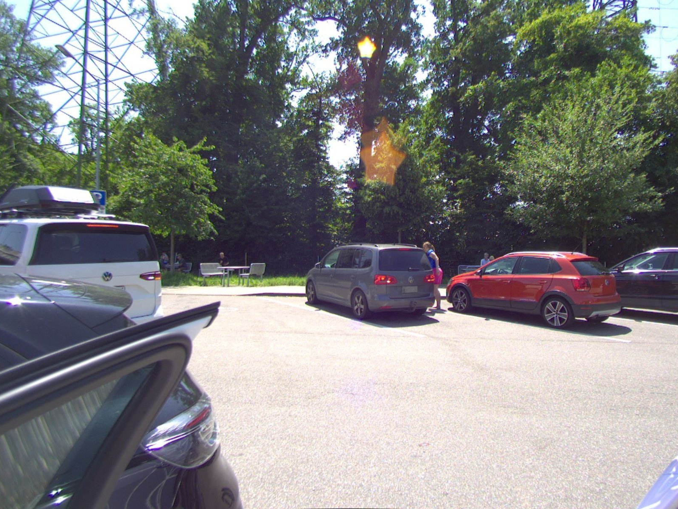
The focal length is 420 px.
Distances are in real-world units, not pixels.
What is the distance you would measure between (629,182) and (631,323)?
839cm

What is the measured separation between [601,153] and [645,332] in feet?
38.4

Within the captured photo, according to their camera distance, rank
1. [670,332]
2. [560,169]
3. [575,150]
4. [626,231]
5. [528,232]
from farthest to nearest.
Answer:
[528,232] > [626,231] > [575,150] > [560,169] > [670,332]

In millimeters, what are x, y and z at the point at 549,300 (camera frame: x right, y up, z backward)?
(4610, -893, -8108)

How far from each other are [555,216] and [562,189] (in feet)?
5.03

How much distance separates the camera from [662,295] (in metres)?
8.72

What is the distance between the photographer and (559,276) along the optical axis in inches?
315

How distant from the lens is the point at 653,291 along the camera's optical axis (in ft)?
29.0

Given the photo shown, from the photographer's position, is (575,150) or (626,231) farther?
(626,231)

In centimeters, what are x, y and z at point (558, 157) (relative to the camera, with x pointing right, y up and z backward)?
(1112, 436, -1874)

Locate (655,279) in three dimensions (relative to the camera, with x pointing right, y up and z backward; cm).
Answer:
(746, -53, -881)

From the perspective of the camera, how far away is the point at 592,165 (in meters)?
15.2

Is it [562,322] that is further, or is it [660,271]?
[660,271]

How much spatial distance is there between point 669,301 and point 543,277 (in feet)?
10.2

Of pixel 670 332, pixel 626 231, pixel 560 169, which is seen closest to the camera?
pixel 670 332

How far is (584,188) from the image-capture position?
50.2ft

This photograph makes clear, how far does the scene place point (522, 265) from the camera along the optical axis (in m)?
8.80

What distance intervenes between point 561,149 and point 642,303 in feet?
33.1

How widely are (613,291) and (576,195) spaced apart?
11.1 metres

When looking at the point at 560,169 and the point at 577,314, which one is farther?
the point at 560,169

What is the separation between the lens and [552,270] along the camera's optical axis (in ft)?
26.6

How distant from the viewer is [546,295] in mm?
8172

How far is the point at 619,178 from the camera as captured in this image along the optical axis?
582 inches
